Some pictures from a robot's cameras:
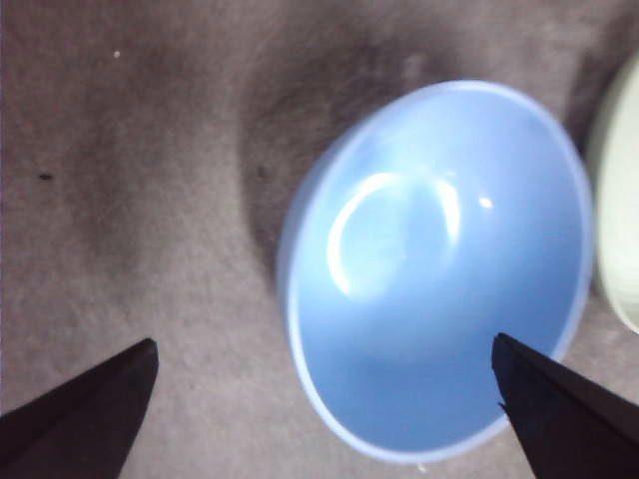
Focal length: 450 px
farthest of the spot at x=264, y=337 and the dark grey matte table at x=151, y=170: the spot at x=264, y=337
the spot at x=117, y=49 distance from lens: 154 mm
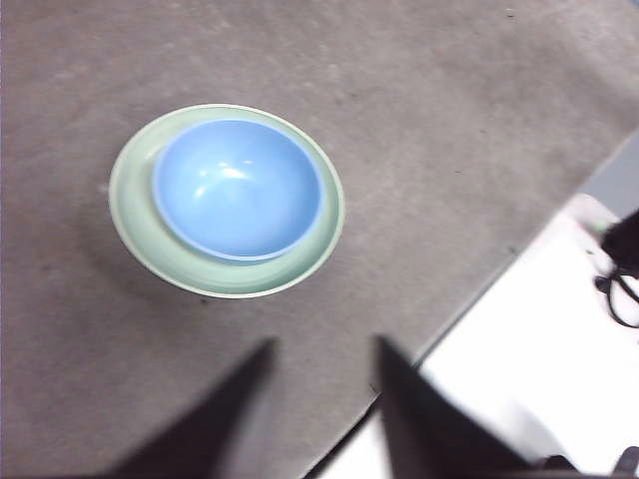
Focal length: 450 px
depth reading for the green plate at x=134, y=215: 381 mm
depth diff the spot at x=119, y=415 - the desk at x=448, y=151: -199 mm
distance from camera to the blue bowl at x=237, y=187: 425 mm
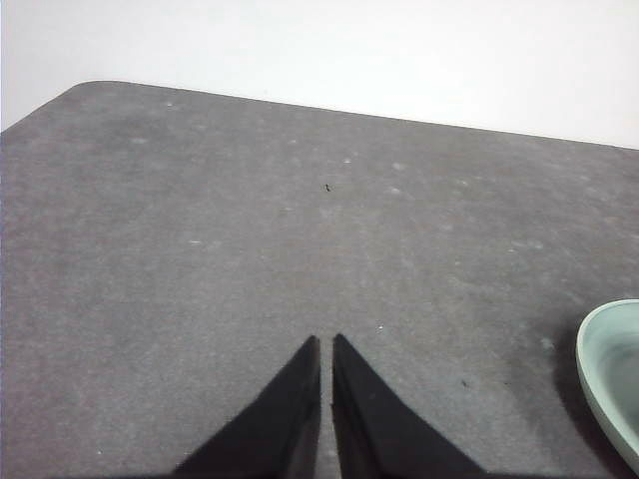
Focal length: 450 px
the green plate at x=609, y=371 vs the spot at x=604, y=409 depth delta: 62 mm
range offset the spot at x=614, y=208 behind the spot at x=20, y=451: 342 mm
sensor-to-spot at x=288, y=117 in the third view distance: 643 mm
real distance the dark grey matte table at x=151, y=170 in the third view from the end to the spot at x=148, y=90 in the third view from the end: 28 mm
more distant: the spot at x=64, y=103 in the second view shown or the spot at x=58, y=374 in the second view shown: the spot at x=64, y=103 in the second view shown
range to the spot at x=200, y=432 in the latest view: 224 mm
